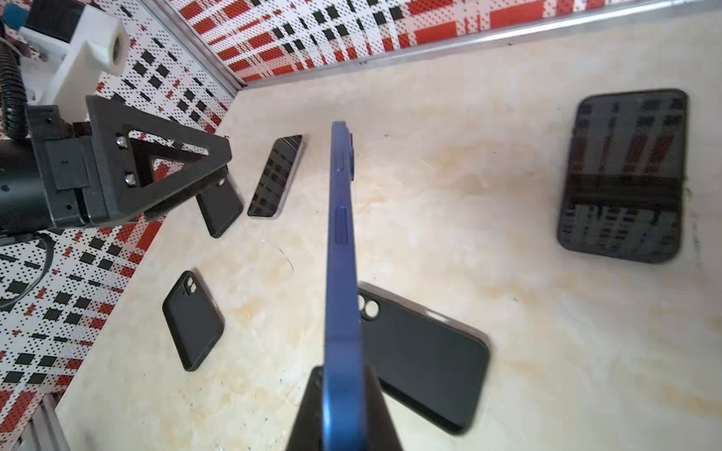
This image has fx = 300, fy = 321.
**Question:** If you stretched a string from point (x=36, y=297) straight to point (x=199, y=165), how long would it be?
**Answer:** 59.0 cm

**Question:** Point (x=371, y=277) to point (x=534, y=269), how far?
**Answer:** 15.4 cm

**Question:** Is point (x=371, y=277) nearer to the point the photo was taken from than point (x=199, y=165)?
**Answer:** No

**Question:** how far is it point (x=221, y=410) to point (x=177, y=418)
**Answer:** 8.0 cm

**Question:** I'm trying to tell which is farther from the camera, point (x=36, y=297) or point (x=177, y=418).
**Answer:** Point (x=36, y=297)

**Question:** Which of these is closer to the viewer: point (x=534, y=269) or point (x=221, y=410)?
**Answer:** Point (x=534, y=269)

